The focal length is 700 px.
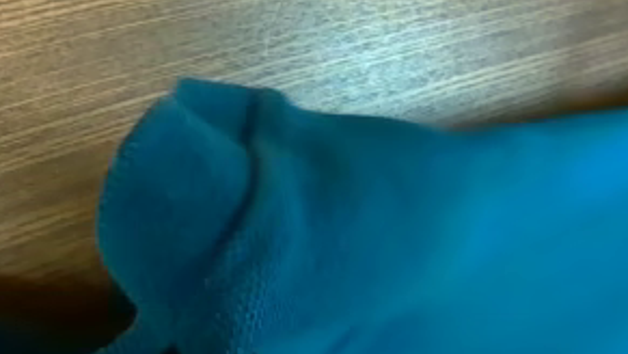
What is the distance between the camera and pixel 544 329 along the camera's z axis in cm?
32.3

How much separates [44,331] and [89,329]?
0.047 ft

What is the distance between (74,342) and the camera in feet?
0.69

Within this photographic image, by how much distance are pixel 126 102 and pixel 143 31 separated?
0.02m

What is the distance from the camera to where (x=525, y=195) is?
0.32 meters

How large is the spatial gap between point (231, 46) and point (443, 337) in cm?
14.2

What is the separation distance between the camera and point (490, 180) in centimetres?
30.3

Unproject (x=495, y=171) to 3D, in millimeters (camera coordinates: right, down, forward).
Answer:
(73, -3, 304)

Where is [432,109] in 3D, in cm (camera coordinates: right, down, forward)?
(4.6, -2.8, 29.1)

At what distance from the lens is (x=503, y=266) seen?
309 mm

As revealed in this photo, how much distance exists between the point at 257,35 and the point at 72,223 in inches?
3.55

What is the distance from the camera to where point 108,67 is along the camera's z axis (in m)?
0.21

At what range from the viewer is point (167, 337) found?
118 millimetres

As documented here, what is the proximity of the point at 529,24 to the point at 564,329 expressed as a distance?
0.442 ft

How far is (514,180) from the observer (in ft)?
1.02

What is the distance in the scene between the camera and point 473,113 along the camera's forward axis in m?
0.30

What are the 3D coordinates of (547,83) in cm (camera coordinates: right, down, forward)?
(10.2, -4.3, 32.8)

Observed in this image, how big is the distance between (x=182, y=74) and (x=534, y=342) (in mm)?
194
